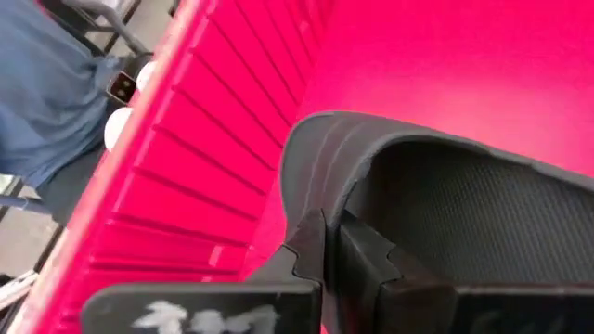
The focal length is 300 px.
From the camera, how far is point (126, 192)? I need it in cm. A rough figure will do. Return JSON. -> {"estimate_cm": 20}
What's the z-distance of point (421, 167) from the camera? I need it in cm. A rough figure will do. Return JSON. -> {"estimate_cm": 14}
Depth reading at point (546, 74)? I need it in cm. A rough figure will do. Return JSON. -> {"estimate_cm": 33}
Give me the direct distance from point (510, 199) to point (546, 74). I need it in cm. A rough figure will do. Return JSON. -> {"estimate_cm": 31}
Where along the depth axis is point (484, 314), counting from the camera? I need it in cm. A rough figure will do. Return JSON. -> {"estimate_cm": 4}
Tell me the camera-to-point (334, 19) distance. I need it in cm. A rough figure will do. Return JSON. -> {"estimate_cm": 43}
